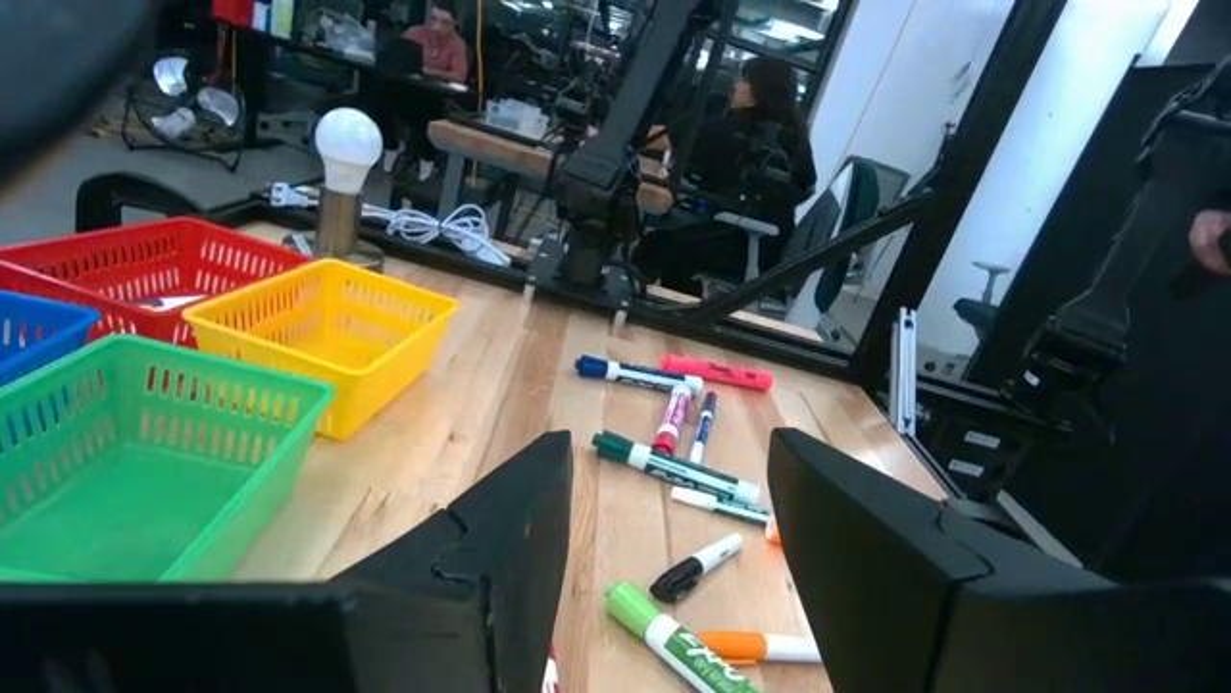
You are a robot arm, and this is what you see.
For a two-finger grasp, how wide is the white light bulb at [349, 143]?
2 in
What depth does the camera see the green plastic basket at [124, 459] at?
12 in
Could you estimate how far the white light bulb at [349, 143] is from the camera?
23 in
